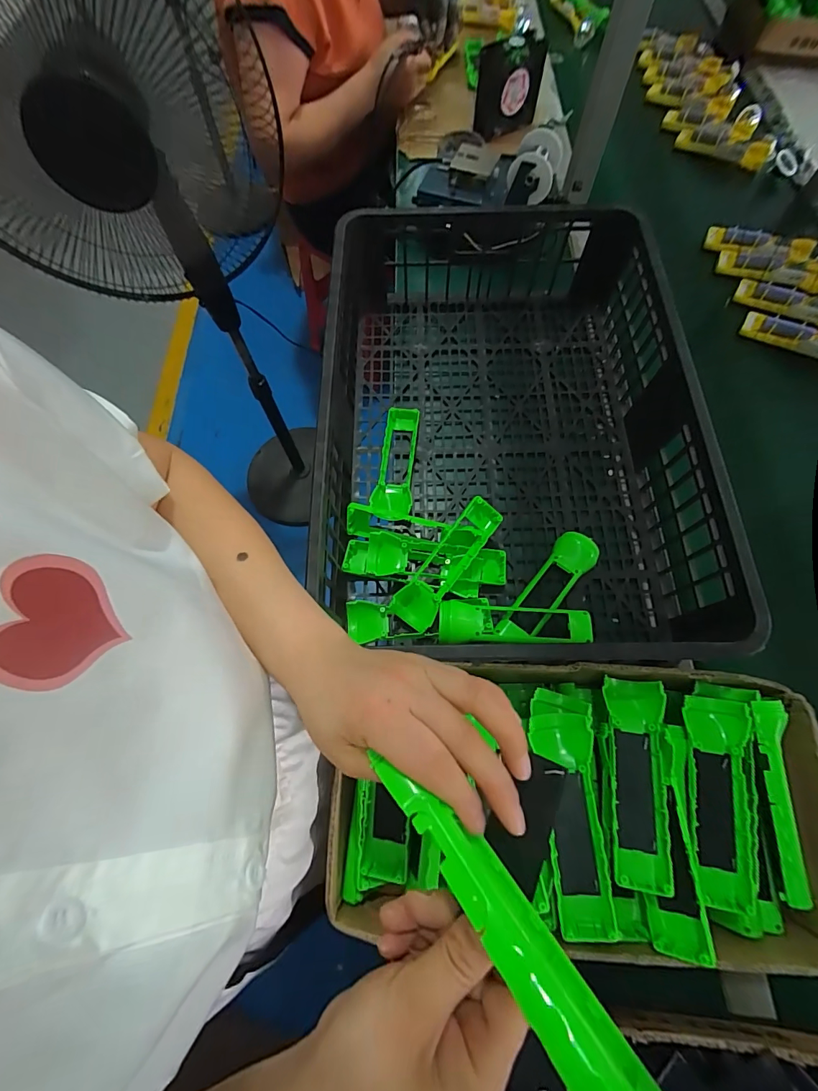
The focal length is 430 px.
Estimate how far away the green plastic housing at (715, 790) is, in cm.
36.9
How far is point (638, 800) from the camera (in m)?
0.361
